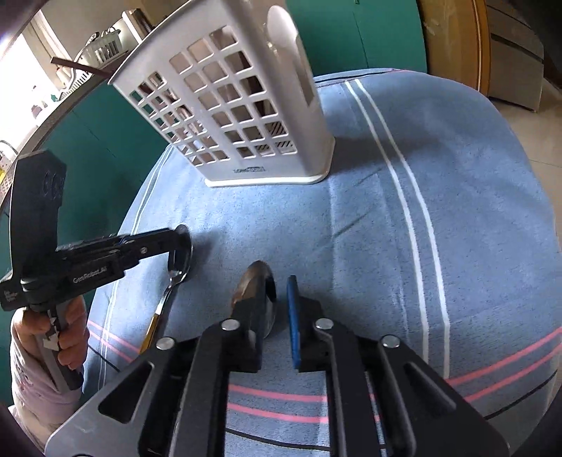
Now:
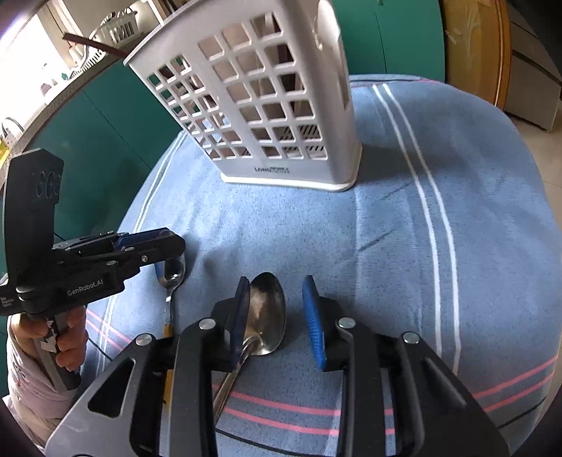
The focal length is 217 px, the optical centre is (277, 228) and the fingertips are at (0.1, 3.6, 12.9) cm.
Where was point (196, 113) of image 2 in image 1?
[175, 123]
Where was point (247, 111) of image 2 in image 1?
[219, 117]
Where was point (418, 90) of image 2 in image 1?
[389, 81]
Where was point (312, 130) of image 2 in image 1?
[278, 127]
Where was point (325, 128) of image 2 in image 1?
[289, 123]
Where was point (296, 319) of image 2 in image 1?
[279, 307]
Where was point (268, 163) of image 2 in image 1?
[245, 164]
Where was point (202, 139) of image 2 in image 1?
[184, 148]
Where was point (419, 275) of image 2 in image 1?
[397, 254]
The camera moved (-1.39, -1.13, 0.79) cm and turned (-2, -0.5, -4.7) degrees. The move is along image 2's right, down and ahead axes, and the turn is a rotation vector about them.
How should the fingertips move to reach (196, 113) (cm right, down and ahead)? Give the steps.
Match in image 1: (175, 123)
Lens distortion: too large to triangulate
Depth ≈ 13.9 cm
Right of the camera ≈ -6.2 cm
Down from the camera ≈ -8.7 cm
Offset = (right, down, depth) − fingertips = (-6.2, -8.7, 13.9) − (0.1, 3.6, 12.9) = (-6.3, -12.3, 1.0) cm
Would closing now pinch that exact spot? no
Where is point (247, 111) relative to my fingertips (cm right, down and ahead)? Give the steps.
Match in image 1: (219, 117)
Lens distortion: too large to triangulate
Depth ≈ 12.6 cm
Right of the camera ≈ -2.0 cm
Down from the camera ≈ -7.6 cm
Offset = (right, down, depth) − fingertips = (-2.0, -7.6, 12.6) − (0.1, 3.6, 12.9) = (-2.1, -11.2, -0.3) cm
Would closing now pinch that exact spot? no
